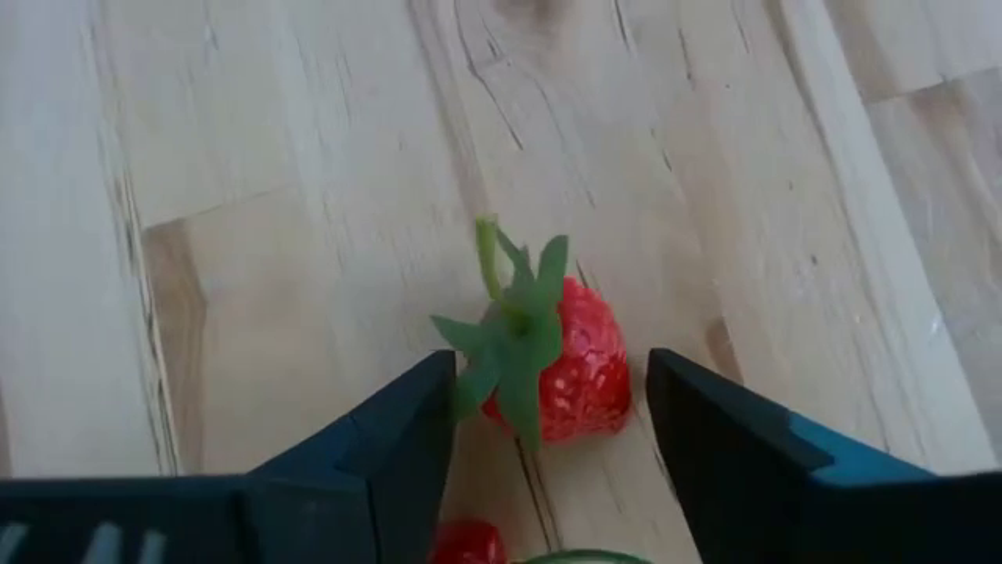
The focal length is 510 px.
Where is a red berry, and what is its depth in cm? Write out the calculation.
Pixel: (586, 397)
Opposite edges: (580, 283), (587, 433)
Apparent span = √((587 − 580)² + (433 − 283)²) = 150 px
Real span ≈ 3.0 cm
Depth = focal length × real span ÷ apparent span = 510 × 3.0 ÷ 150 = 10.2 cm
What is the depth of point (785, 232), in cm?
11.3
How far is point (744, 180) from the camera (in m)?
0.115
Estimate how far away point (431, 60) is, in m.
0.126
